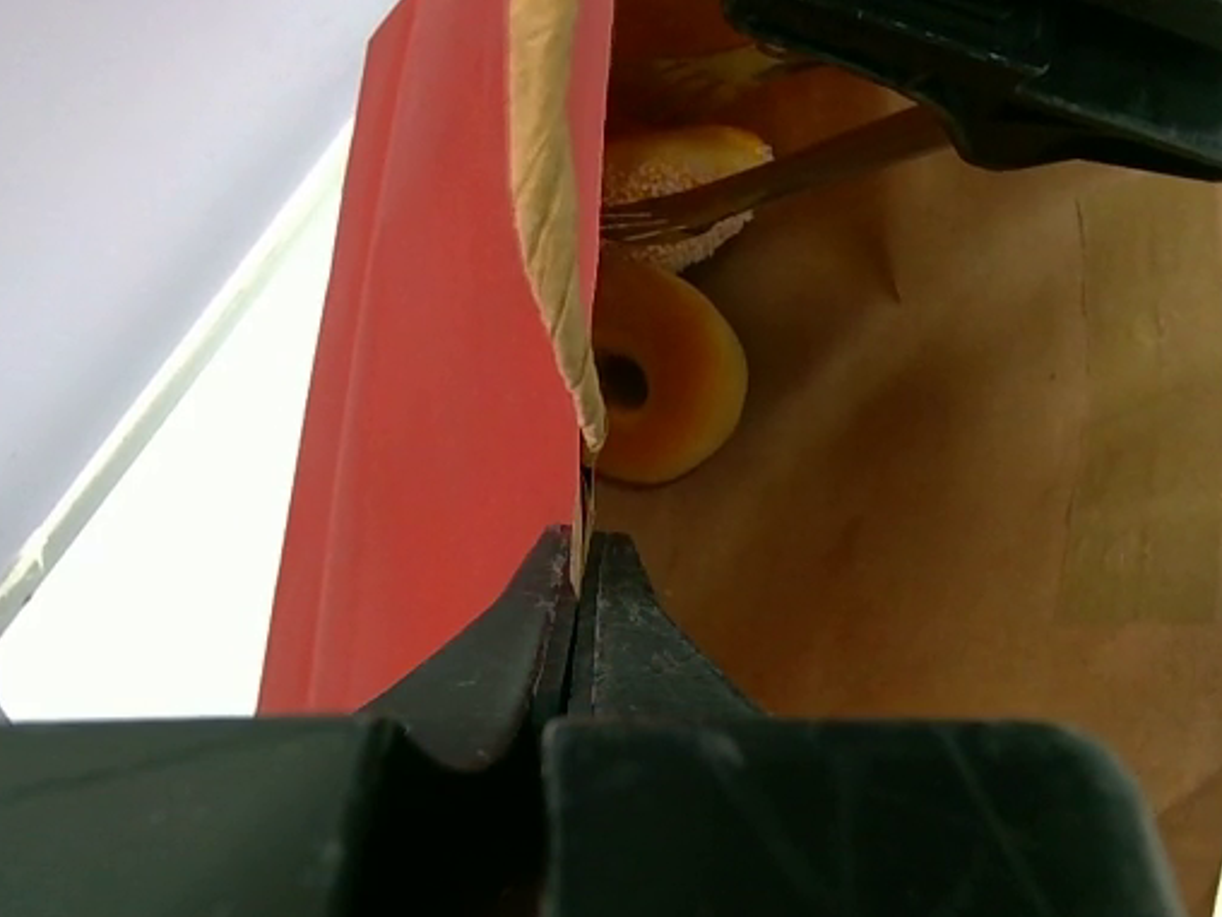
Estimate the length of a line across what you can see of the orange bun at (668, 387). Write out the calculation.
Physical size: about 7.9 cm
Edge pixels: (668, 273), (668, 480)
Size in pixels = 480 - 273 = 207 px
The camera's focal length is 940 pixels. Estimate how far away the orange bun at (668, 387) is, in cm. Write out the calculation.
Distance from the camera = focal length * physical size / size in pixels = 940 * 7.9 / 207 = 35.9 cm
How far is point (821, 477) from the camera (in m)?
0.348
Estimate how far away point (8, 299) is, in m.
0.473
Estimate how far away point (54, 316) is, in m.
0.496
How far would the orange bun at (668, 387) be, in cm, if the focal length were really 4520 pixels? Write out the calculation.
Distance from the camera = focal length * physical size / size in pixels = 4520 * 7.9 / 207 = 172.5 cm
